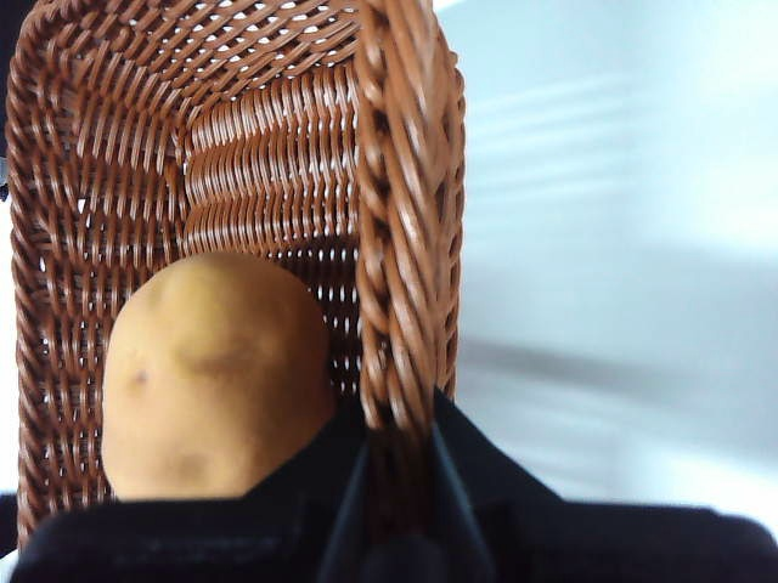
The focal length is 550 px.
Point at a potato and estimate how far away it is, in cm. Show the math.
Location: (214, 375)
Edge pixels: (105, 379), (327, 372)
Apparent span = sqrt((327 - 105)^2 + (379 - 372)^2) = 222 px
Real span ≈ 6.2 cm
Depth = focal length * real span / apparent span = 550 * 6.2 / 222 = 15.4 cm
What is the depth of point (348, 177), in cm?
19.3
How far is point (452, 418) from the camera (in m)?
0.109
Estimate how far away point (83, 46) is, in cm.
21.3
